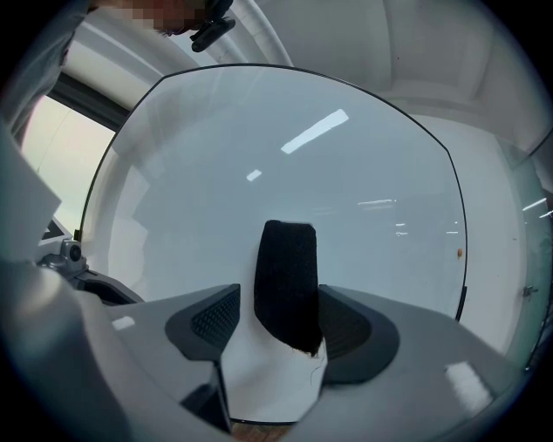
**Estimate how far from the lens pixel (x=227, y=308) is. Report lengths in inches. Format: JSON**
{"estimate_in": 2.7}

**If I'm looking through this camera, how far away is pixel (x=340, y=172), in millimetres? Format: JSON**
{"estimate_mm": 198}

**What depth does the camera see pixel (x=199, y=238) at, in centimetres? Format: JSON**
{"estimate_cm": 16.6}

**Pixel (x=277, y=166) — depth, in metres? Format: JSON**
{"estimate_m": 0.191}

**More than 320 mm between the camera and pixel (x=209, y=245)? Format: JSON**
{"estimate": false}

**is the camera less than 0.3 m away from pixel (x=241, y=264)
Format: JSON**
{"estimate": true}

